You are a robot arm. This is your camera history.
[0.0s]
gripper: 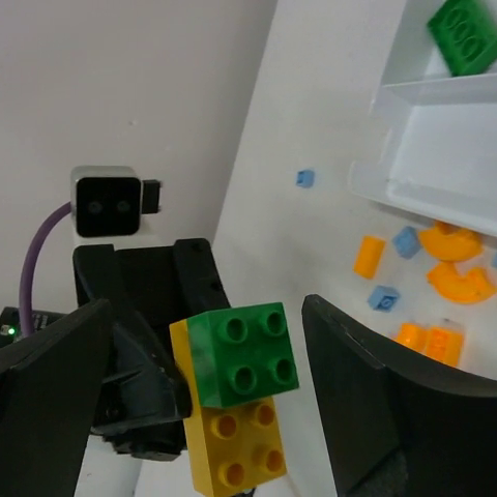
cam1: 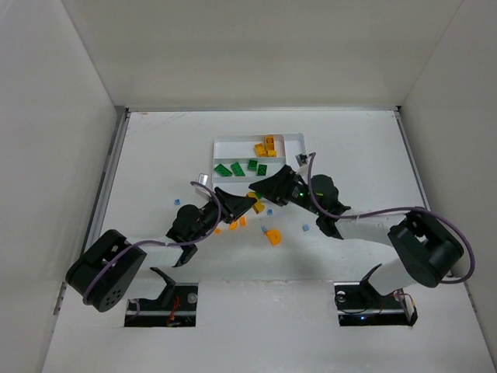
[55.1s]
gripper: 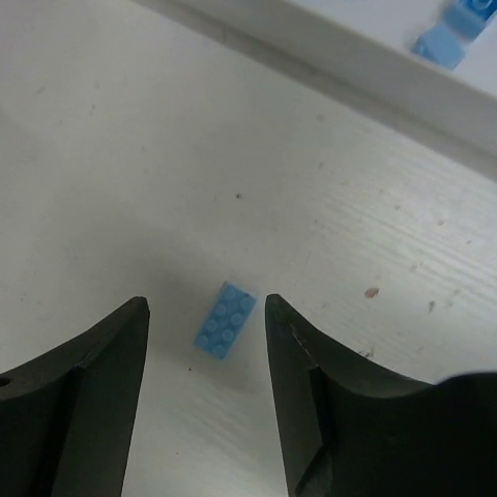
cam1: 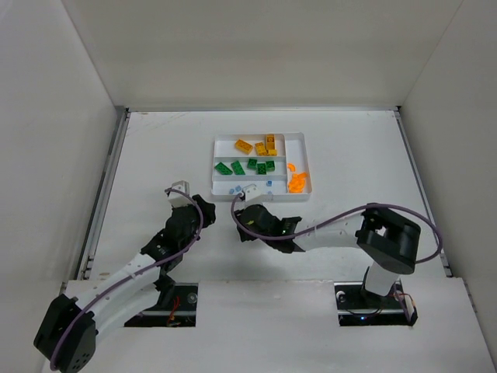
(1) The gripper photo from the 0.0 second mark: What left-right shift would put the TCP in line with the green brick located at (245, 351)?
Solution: right by 1.3 centimeters
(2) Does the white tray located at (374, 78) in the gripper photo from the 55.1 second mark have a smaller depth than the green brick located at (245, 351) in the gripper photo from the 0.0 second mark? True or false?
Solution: false
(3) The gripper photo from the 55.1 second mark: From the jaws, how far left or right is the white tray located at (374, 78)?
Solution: right by 6.9 centimeters
